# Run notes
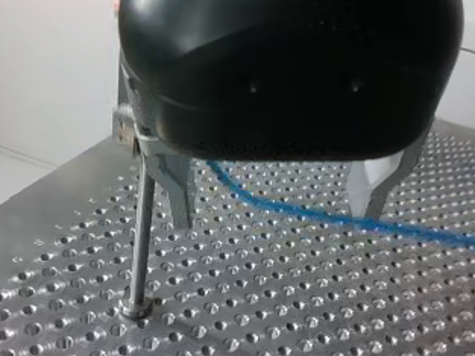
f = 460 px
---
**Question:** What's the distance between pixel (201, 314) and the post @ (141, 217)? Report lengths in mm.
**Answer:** Around 80 mm, point to point.

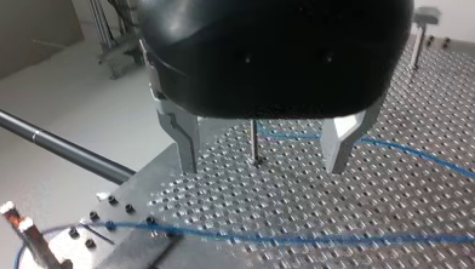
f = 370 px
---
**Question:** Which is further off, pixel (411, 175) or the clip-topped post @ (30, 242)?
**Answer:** Pixel (411, 175) is deeper.

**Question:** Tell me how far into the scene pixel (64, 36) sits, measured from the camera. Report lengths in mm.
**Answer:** The camera is 2664 mm from pixel (64, 36).

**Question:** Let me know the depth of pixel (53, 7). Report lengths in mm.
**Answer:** Roughly 2537 mm from the viewpoint.

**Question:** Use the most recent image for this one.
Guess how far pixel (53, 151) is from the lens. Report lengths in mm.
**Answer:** Around 625 mm.

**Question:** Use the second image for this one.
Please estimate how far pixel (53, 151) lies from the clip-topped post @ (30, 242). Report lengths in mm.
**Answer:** Approximately 439 mm.

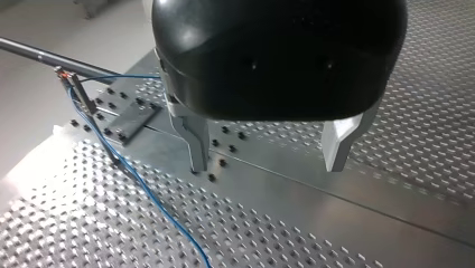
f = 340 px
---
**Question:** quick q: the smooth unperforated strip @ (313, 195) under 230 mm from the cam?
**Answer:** No.

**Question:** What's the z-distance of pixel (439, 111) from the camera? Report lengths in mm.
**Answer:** Approximately 544 mm.

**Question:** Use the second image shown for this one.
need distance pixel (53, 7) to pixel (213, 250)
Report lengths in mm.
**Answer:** Somewhere around 2661 mm.

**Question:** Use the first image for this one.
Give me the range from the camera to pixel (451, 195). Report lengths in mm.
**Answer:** Roughly 471 mm.

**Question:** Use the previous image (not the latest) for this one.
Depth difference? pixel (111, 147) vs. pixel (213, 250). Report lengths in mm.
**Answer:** 1313 mm more distance.

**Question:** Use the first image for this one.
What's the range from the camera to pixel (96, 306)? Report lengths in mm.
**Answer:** It's about 269 mm away.

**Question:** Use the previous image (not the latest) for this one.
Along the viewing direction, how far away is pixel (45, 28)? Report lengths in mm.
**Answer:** Approximately 2532 mm.

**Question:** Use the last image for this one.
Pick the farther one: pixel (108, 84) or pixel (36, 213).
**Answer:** The more distant is pixel (108, 84).

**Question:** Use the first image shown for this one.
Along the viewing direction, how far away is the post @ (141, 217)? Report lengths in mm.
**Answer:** It's roughly 239 mm from the lens.

